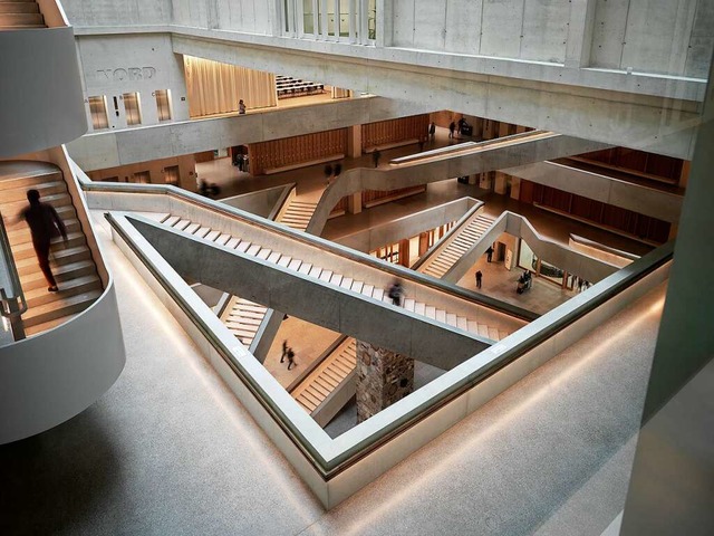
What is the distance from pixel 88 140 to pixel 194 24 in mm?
4737

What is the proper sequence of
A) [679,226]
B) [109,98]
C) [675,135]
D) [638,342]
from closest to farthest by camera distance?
[679,226] → [675,135] → [638,342] → [109,98]

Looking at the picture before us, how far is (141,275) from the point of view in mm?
9594

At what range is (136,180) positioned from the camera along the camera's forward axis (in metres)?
20.3

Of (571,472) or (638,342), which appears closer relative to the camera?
(571,472)

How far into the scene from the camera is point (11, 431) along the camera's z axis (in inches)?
184

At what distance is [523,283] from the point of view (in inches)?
832

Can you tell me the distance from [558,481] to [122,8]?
58.4 ft

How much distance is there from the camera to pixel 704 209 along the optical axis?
120 centimetres

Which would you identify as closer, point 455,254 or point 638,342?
point 638,342

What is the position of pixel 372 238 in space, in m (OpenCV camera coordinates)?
(0.60, -1.18, 22.92)

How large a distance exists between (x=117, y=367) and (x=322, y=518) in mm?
2430

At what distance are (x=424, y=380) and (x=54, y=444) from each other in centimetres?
1192

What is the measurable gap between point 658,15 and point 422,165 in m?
15.3

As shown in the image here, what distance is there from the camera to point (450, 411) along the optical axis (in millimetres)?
5758

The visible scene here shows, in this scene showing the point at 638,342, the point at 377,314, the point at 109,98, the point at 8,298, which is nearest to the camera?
the point at 8,298

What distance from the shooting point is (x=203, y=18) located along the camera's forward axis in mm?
16375

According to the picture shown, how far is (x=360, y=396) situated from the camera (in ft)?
50.0

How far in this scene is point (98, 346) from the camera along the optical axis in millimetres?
5188

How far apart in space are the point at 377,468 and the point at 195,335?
11.0ft

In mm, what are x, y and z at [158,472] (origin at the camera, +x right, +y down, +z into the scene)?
(-1894, 1958, 5488)

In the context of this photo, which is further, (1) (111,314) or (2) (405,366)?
(2) (405,366)

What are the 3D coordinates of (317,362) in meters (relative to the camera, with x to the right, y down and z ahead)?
(-1.19, 2.82, 17.19)
